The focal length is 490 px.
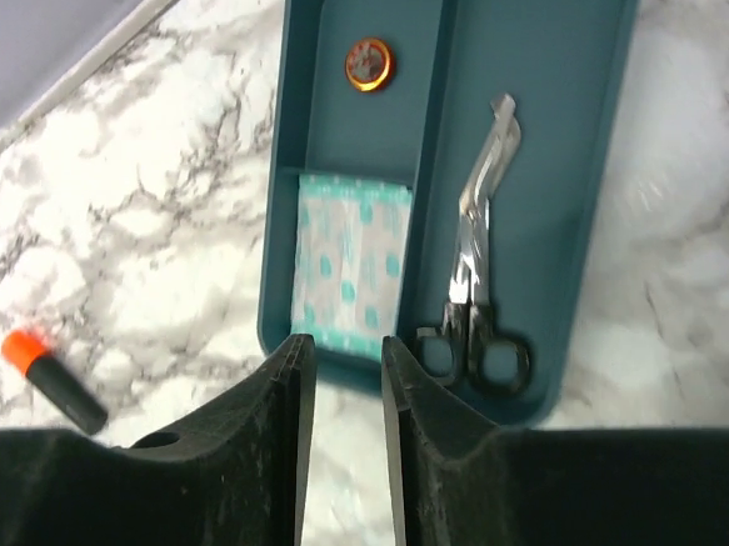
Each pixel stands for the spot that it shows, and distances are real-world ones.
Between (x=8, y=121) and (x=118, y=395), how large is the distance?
0.228 meters

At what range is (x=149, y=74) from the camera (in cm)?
31.7

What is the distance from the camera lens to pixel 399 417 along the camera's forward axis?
0.085 metres

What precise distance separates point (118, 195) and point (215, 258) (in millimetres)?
93

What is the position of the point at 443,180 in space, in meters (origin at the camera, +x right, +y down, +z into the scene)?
(0.039, -0.046, 0.246)

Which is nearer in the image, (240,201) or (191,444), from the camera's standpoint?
(191,444)

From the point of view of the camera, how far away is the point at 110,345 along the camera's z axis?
1.173 feet

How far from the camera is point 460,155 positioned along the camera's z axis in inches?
9.52

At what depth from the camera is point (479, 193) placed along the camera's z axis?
240 millimetres

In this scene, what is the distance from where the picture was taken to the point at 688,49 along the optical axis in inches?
7.98

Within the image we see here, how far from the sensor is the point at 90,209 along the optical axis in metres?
0.351

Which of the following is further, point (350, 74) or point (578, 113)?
point (350, 74)

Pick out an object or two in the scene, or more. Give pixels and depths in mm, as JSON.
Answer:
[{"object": "dotted white-and-teal packet", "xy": [351, 261], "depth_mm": 268}, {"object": "tray", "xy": [549, 130], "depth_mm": 225}]

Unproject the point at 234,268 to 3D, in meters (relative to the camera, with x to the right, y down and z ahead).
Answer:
(-0.081, -0.003, 0.306)

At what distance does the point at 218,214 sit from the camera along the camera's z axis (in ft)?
1.004

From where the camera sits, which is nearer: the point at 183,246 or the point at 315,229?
the point at 315,229

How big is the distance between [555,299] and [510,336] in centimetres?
2.9

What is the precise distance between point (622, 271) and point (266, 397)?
0.188 m
